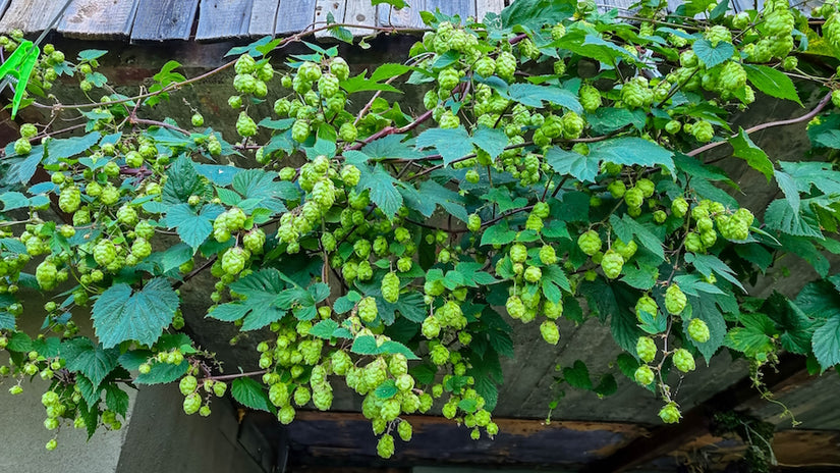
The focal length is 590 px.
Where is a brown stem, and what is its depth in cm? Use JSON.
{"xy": [768, 125], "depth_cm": 72.1}
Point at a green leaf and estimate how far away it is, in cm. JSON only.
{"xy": [134, 312], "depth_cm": 68.4}
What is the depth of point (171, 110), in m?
1.024
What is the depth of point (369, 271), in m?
0.698
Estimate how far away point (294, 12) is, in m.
0.956
